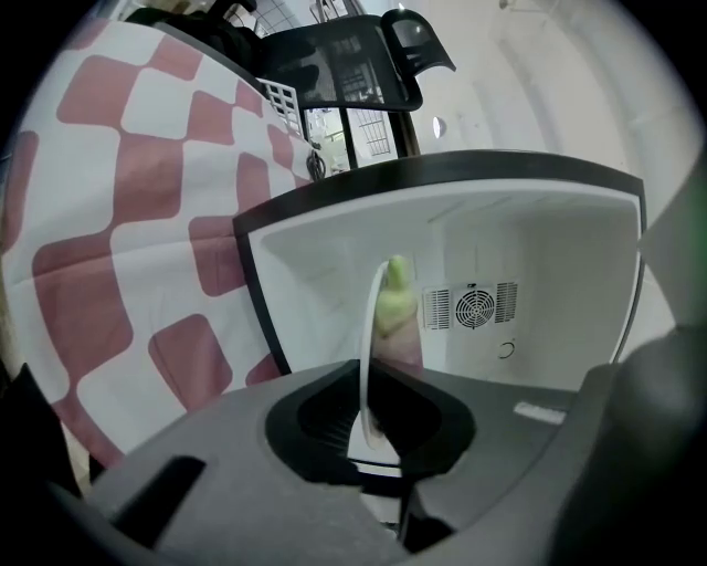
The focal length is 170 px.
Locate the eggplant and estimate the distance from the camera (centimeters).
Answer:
(397,307), 10.5 centimeters

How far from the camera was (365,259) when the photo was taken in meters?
0.347

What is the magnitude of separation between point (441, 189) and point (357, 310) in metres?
0.316

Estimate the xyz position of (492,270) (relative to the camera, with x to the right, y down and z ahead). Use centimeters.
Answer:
(27.3, -2.3, 28.4)

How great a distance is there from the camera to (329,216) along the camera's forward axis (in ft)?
0.397

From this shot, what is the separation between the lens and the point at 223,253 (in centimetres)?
16.2

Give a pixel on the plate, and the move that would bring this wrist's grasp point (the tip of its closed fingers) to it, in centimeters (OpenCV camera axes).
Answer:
[366,338], offset (-0.2, -1.8, -0.9)

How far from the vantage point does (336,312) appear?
0.984ft

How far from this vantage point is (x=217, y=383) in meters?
0.131

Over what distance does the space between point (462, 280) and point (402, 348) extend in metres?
0.277

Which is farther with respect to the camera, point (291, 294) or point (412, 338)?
point (291, 294)

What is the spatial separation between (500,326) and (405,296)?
14.54 inches

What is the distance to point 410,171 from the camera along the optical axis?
0.096 m

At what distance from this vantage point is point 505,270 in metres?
0.275

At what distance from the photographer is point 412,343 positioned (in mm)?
106

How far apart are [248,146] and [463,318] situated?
0.508 m

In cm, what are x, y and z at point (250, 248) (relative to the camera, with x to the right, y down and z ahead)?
(-10.9, -3.4, 15.1)

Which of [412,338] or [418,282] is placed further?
[418,282]

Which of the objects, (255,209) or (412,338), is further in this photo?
(255,209)
